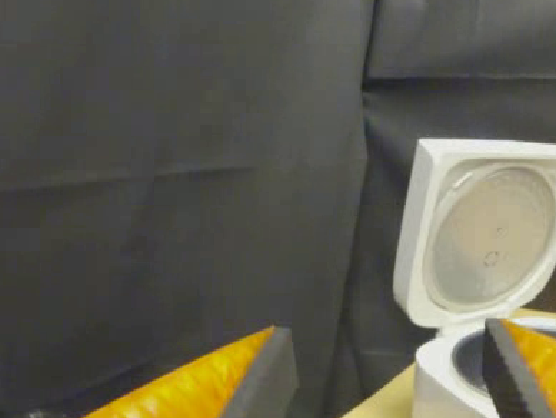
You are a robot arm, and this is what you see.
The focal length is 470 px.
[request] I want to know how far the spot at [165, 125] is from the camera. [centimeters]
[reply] about 72.0 centimeters
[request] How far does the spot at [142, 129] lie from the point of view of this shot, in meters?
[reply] about 0.691 meters
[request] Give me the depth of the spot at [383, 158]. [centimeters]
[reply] about 109.9 centimeters
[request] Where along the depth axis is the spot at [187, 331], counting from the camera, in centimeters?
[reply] about 81.7 centimeters
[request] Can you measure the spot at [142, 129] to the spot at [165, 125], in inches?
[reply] about 1.7 inches
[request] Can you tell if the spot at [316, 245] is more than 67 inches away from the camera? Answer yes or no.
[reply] no
